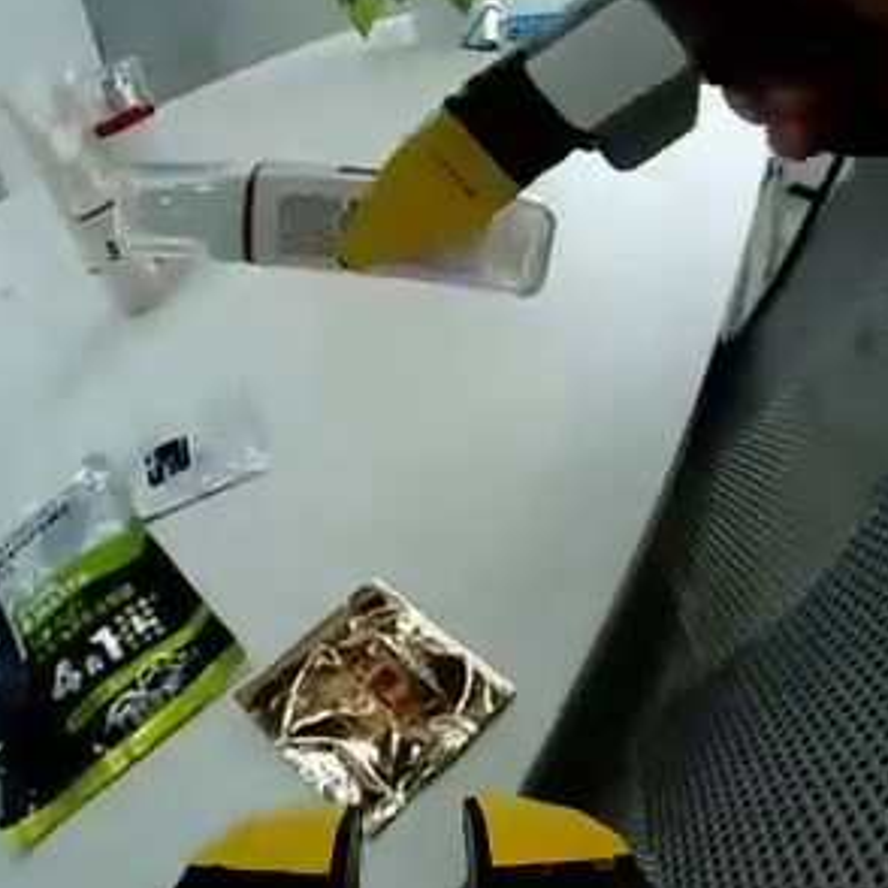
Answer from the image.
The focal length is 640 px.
Question: What's the spatial distance between the gold packet at (x=373, y=696) and the green packet at (x=77, y=644)?
Answer: approx. 5in

Question: For the gold packet at (x=373, y=696) and the green packet at (x=77, y=644), which is farther from the camera?
Answer: the green packet

Question: Before the grasp: does the gold packet at (x=373, y=696) fit within a 5in grip aperture? Reply YES or NO.
Answer: YES

